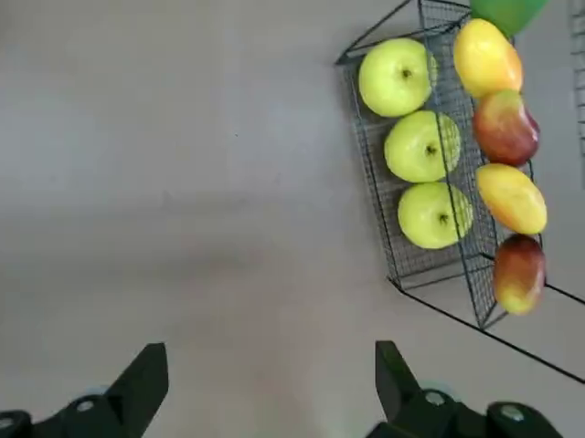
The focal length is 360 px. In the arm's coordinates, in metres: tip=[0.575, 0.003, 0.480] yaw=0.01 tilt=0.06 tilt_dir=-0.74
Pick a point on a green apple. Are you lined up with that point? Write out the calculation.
Green apple: at (413, 151)
Spot straight below the gripper: (277, 209)
Offset right in the image: about 0.204 m
Offset up in the image: about 0.095 m
Image right, in the arm's axes = (cos(yaw), sin(yaw)) = (cos(0.01), sin(0.01)) = (1.000, 0.010)
Image up, in the arm's axes = (-sin(yaw), cos(yaw)) = (-0.010, 1.000)
Move = offset right * image right + offset up * image up = 0.204 * (1.000, 0.010) + 0.095 * (-0.010, 1.000) = (0.203, 0.097) m
Target = tip + move = (0.575, 0.003) + (0.203, 0.097) = (0.778, 0.100) m
Length of the move = sqrt(0.203^2 + 0.097^2) = 0.225 m
Lined up (within 0.02 m)? 0.225 >= 0.02, so no
